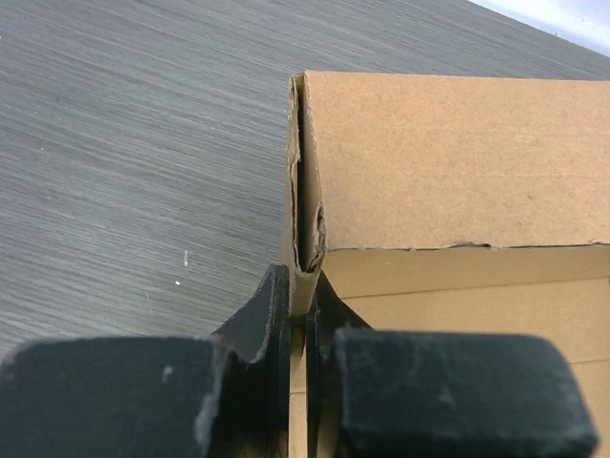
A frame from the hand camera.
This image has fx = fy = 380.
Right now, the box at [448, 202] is 64 millimetres from the gripper tips.
